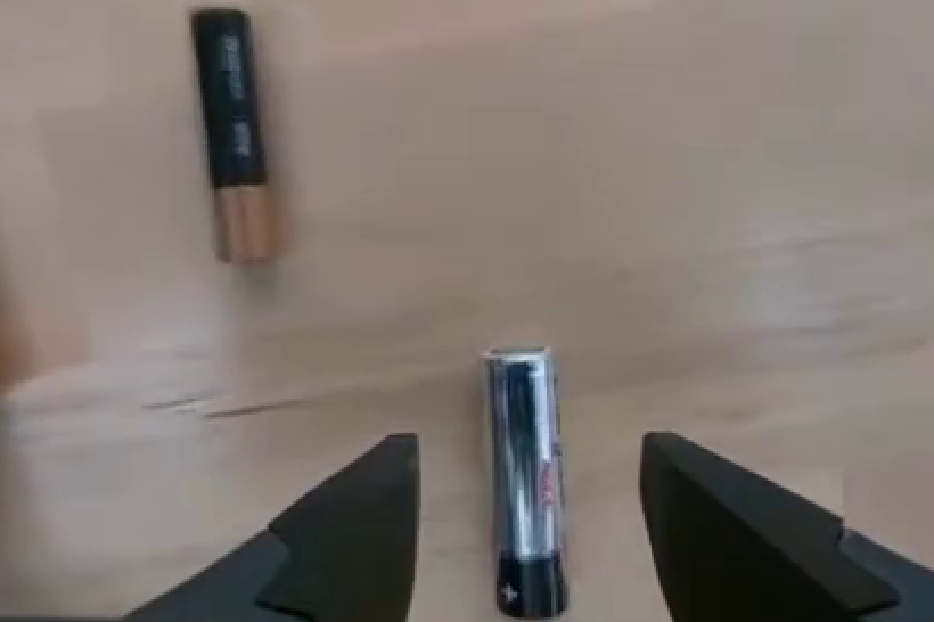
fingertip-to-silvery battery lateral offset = Left by 0.2 cm.
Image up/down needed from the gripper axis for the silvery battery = Down.
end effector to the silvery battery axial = 2.0 cm.
